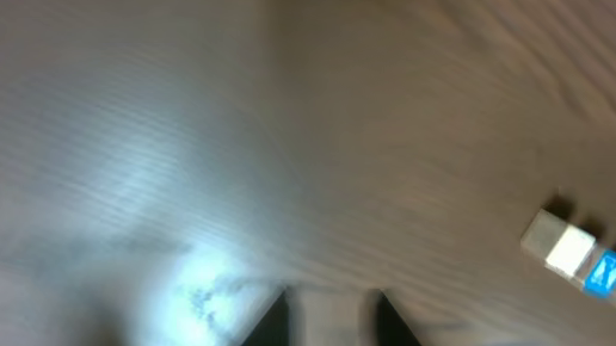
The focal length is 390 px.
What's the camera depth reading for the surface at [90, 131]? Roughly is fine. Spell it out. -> twenty-one centimetres
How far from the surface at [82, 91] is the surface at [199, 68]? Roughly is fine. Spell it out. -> six centimetres
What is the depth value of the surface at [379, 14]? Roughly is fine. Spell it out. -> twenty-two centimetres
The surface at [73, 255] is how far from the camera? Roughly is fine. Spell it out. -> twenty-three centimetres
